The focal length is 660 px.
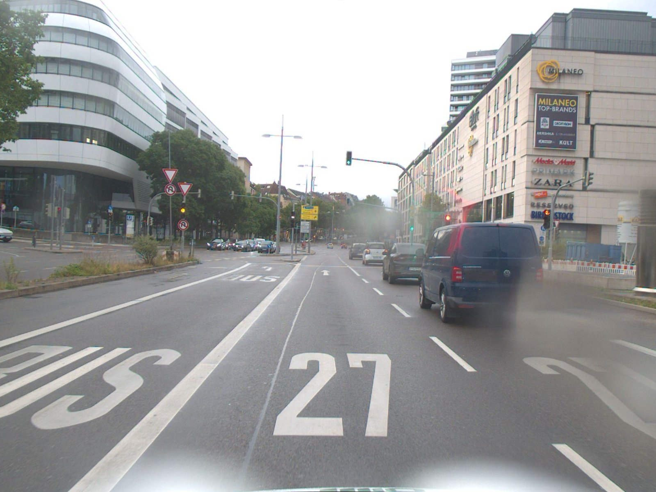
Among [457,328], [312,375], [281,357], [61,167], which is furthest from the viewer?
[61,167]

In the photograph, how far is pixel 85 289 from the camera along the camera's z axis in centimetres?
2078

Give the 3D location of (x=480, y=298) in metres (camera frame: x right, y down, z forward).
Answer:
(2.90, 0.94, 12.53)

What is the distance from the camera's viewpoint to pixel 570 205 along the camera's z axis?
2640 inches

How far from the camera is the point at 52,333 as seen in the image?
10.7 metres

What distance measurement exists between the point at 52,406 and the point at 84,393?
430mm

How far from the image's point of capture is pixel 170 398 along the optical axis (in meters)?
6.63

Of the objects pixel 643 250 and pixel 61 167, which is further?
pixel 61 167

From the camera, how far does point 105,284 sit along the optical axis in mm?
22557

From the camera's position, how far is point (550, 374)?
806 centimetres

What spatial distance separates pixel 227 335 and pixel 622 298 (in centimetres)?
1337

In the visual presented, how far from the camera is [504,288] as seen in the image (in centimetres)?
1252

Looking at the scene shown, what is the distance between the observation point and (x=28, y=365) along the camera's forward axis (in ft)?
26.3

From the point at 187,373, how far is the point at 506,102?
74.0m

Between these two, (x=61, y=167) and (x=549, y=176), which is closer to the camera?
(x=549, y=176)

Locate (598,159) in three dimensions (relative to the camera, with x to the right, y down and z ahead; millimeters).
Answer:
(27587, -8424, 66985)

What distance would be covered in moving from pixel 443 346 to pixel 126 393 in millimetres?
5117

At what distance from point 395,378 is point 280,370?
1.38 m

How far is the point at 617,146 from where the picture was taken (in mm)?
66961

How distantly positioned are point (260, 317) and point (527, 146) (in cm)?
5857

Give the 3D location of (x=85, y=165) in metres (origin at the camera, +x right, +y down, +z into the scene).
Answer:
(-28.74, -9.08, 78.80)

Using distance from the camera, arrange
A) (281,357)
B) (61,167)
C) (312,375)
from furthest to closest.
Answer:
(61,167), (281,357), (312,375)

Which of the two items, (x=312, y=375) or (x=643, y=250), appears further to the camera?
(x=643, y=250)
